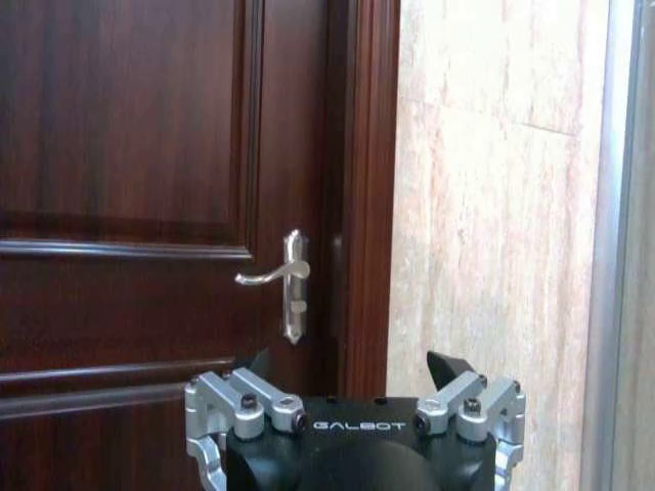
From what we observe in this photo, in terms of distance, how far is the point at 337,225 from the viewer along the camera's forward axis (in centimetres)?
52.1

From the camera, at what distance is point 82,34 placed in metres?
0.444

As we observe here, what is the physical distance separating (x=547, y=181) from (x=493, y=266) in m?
0.173

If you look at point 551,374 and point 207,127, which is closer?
point 207,127

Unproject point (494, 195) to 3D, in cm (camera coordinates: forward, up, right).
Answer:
(58.7, 7.1, 28.2)

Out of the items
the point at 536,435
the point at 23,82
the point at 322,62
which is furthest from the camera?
the point at 536,435

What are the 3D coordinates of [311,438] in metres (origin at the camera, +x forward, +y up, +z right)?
(0.119, -0.051, -0.008)

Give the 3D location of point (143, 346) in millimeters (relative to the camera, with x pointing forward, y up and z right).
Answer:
(487, -107, -281)

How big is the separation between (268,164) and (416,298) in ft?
0.944

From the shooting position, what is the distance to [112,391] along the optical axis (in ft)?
1.559

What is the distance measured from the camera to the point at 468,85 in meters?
0.557

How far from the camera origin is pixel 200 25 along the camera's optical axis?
0.494m

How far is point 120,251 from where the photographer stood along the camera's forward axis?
47.1cm

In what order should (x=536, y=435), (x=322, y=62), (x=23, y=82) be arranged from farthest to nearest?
1. (x=536, y=435)
2. (x=322, y=62)
3. (x=23, y=82)

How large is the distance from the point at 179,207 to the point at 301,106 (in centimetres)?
22.6

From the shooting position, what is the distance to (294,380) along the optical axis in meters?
0.567

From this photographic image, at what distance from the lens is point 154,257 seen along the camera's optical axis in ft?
1.595

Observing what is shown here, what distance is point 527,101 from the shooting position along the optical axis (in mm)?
606

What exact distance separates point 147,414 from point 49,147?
308mm

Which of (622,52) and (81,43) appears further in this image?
(622,52)

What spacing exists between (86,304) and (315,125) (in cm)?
39.3

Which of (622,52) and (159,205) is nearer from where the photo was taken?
(159,205)

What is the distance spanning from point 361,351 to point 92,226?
1.316 ft
